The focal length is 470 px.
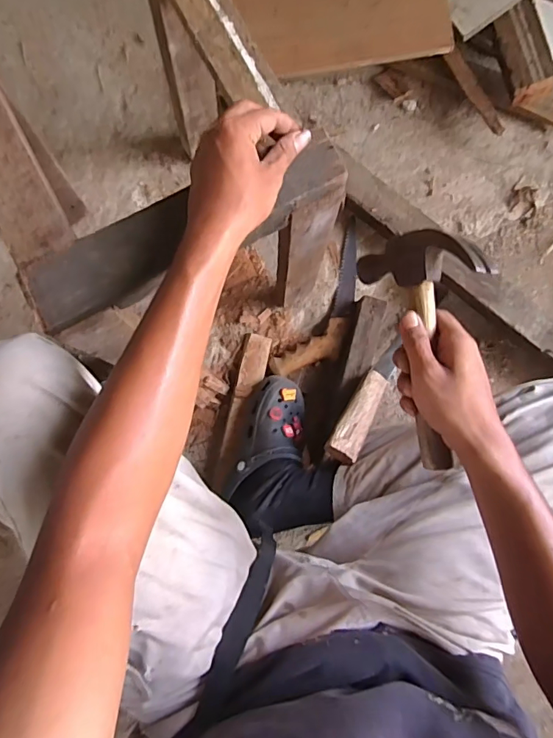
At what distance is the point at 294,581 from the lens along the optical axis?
19.69 inches

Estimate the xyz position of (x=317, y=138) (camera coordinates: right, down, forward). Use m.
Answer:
(0.038, -0.213, 0.434)

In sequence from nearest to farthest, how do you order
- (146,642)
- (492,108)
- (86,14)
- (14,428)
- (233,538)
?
1. (14,428)
2. (146,642)
3. (233,538)
4. (492,108)
5. (86,14)

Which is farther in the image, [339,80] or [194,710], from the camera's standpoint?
[339,80]

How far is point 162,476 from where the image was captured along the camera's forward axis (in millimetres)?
338

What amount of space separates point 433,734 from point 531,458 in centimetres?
32.9

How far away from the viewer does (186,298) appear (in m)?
0.35

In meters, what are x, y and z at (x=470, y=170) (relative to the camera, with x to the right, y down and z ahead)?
(0.346, -0.353, 0.834)

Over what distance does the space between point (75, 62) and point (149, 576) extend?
91.8 cm

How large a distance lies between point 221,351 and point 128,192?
1.112ft

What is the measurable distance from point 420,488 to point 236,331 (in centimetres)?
39.9

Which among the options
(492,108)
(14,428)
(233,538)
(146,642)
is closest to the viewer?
(14,428)

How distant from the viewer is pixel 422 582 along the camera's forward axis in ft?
1.67

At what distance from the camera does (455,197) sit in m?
0.83

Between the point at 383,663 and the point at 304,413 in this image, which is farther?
the point at 304,413

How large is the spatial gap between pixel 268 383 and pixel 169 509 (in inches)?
14.70

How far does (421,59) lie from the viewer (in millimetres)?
834

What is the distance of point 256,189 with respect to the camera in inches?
14.98

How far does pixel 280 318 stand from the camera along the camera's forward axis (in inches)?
32.02

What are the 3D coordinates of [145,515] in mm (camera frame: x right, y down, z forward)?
(-91, 102, 325)

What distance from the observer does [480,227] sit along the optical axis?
83.4cm

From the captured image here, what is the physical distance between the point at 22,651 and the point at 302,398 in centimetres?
58.1
